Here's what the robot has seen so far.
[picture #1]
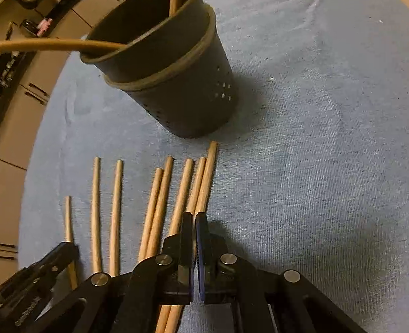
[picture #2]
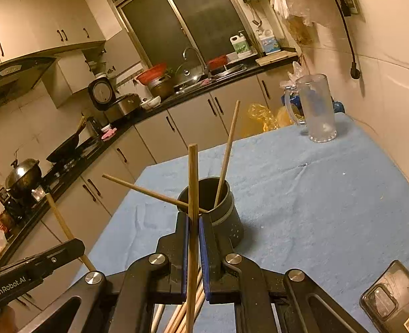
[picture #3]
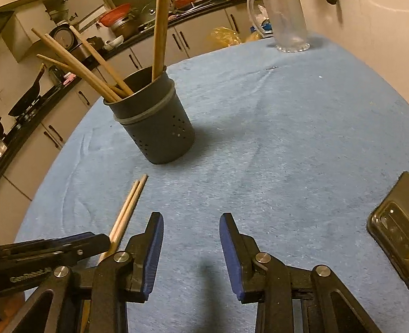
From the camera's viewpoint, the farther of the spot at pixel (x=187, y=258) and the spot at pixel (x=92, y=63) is the spot at pixel (x=92, y=63).
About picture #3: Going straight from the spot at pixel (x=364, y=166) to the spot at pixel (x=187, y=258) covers 18.6 cm.
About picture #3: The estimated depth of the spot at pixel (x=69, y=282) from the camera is 5.7 cm.
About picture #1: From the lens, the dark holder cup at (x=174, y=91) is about 11.5 cm away.
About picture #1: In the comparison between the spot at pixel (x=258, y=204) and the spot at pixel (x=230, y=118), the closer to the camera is the spot at pixel (x=258, y=204).
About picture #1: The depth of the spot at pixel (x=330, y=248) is 10.8 cm.
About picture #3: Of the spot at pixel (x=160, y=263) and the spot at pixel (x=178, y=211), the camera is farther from the spot at pixel (x=178, y=211).
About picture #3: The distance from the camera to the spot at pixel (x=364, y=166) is 15.1 cm.
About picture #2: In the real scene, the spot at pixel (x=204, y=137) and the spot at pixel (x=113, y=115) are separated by 82.4 cm, point to point.
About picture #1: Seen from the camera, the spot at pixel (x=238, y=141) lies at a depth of 15.5 cm.
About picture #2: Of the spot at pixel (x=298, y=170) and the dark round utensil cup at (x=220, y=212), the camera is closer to the dark round utensil cup at (x=220, y=212).
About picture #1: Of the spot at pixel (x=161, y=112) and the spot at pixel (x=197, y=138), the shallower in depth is the spot at pixel (x=161, y=112).
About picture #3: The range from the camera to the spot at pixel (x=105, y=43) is 156.3 cm.
